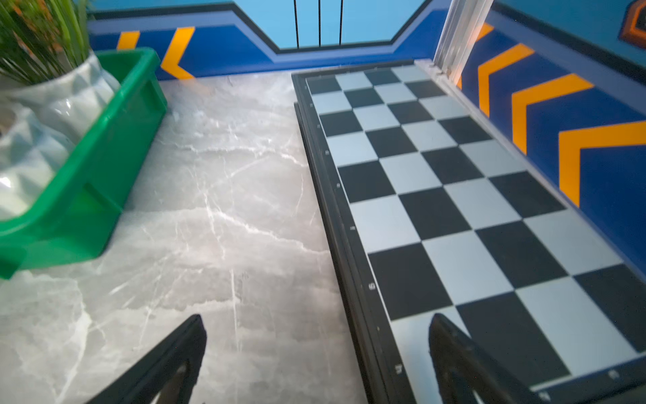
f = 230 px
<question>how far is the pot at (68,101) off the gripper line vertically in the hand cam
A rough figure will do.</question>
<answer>71 millimetres up.</answer>
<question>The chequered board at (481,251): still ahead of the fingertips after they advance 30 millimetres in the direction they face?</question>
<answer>Yep.</answer>
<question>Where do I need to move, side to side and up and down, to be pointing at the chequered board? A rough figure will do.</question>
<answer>98 millimetres right; 1 millimetre up.</answer>
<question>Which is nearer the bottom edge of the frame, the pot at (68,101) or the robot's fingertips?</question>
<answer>The robot's fingertips are closer to the bottom edge than the pot at (68,101).</answer>
